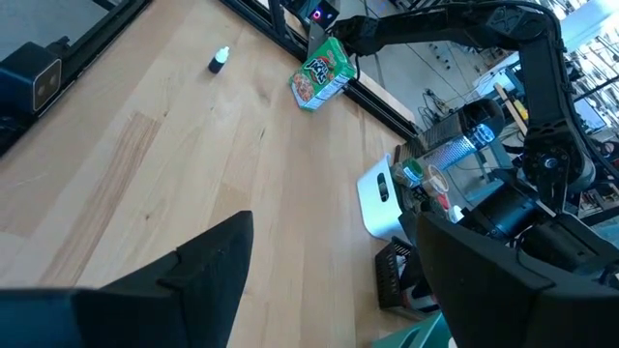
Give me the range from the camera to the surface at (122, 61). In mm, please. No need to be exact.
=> I'd estimate 406 mm.
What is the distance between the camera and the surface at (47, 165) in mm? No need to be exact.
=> Depth: 293 mm.
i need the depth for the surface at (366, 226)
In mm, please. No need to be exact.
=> I'd estimate 561 mm.
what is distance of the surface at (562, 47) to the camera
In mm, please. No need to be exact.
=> Somewhere near 398 mm.
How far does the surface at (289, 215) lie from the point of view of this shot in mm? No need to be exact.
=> Looks like 458 mm.
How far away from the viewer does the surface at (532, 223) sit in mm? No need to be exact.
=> Somewhere near 375 mm.
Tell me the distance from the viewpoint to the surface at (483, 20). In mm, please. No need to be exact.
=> 451 mm, roughly.
